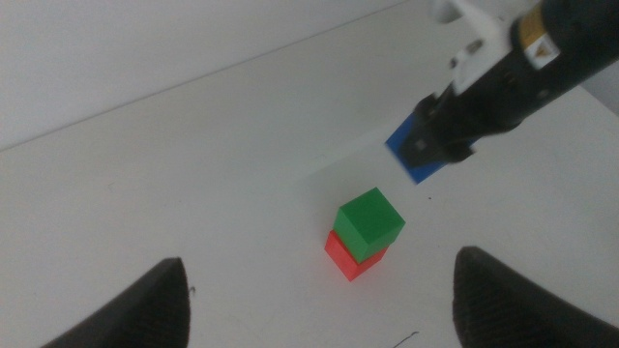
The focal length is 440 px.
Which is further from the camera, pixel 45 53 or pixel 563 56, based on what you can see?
pixel 45 53

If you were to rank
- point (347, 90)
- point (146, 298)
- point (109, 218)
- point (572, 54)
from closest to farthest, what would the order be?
1. point (146, 298)
2. point (572, 54)
3. point (109, 218)
4. point (347, 90)

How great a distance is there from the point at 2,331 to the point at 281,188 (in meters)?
0.348

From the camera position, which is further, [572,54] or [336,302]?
[336,302]

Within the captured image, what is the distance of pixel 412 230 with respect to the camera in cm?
56.1

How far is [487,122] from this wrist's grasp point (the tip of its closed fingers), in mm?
219

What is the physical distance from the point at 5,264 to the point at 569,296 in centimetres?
65.2

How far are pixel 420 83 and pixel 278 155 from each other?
0.910ft

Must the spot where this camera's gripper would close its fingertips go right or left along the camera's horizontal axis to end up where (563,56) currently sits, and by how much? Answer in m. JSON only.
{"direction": "right", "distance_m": 0.133}

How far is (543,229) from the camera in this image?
56.6 cm

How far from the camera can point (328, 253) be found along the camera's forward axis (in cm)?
53.4

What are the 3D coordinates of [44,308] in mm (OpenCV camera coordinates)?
(-285, 146, 475)

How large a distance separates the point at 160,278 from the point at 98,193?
51.8cm

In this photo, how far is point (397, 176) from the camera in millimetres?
612

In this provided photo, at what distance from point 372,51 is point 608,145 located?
1.288 feet

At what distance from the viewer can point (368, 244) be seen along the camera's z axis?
1.376 ft

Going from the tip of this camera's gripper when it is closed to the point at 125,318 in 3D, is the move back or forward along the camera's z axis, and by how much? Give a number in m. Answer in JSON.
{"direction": "back", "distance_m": 0.033}

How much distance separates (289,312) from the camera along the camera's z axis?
1.612 feet

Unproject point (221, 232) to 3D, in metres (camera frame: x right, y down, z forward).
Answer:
(-0.109, 0.073, 0.548)

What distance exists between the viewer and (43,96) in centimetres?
53.6

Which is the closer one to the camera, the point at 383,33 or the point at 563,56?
the point at 563,56

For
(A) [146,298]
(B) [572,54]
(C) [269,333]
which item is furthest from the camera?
(C) [269,333]

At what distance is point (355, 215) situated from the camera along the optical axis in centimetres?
43.1

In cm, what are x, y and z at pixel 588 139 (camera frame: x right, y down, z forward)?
(41.9, -5.2, 66.0)

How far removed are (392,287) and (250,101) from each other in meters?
0.353

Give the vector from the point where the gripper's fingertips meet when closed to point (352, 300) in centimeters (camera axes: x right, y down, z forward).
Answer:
(4.6, 11.4, 38.5)

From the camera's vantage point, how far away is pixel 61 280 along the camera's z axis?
493 millimetres
